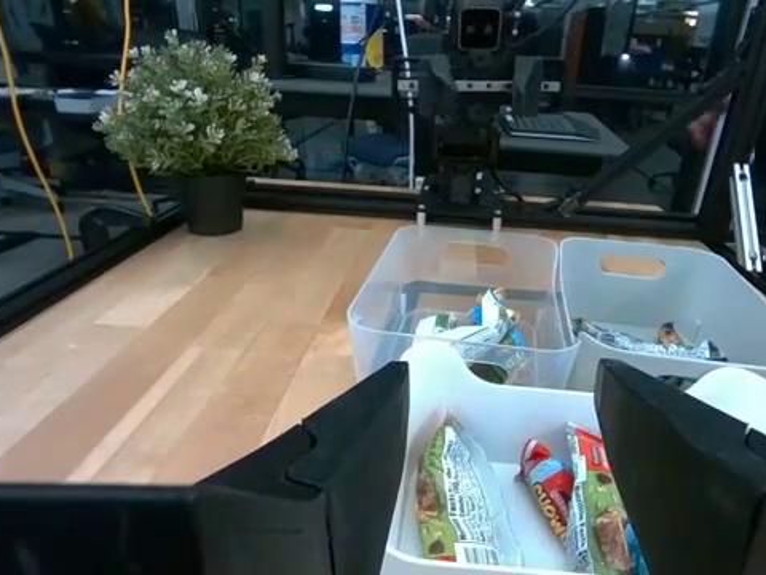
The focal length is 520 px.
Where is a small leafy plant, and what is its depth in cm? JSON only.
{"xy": [197, 126], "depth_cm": 55.0}
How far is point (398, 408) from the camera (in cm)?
9.0
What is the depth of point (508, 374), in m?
0.301
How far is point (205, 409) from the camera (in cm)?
34.7
